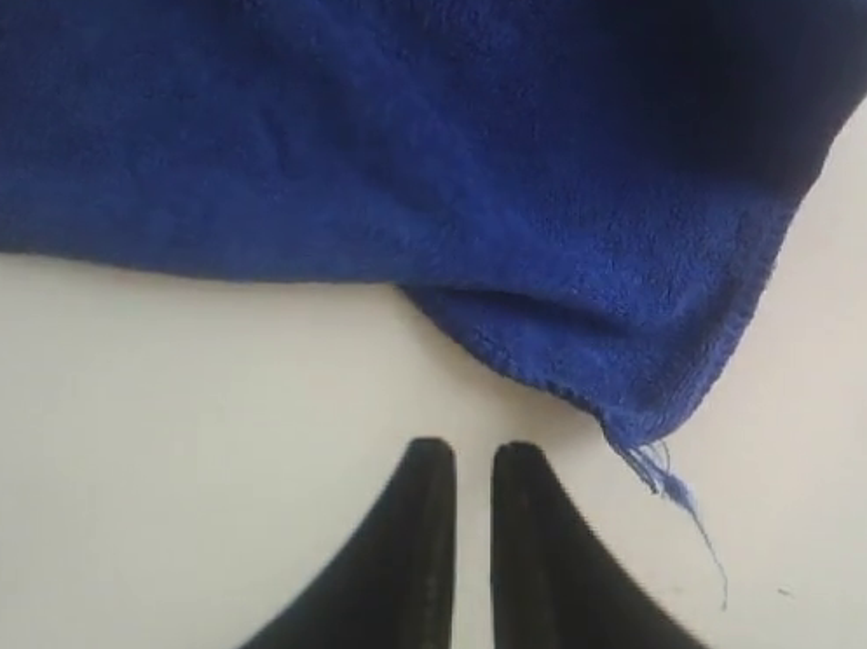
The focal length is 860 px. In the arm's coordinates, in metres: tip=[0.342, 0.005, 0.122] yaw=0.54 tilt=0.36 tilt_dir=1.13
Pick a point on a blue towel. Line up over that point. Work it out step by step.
Blue towel: pixel (552, 116)
Going straight down, the gripper lands at: (334, 327)
Gap right in the picture ~ 0.062 m
Gap up in the picture ~ 0.059 m
Picture right, in the arm's axes = (cos(yaw), sin(yaw)) = (cos(0.54), sin(0.54)) = (0.858, 0.514)
Picture up, in the arm's axes = (-sin(yaw), cos(yaw)) = (-0.514, 0.858)
Move = gap right * picture right + gap up * picture up = 0.062 * (0.858, 0.514) + 0.059 * (-0.514, 0.858) = (0.023, 0.082) m
Target = tip + move = (0.342, 0.005) + (0.023, 0.082) = (0.365, 0.087) m
Distance to move = sqrt(0.023**2 + 0.082**2) = 0.085 m
Lined up to begin with (within 0.02 m)? 0.085 >= 0.02, so no
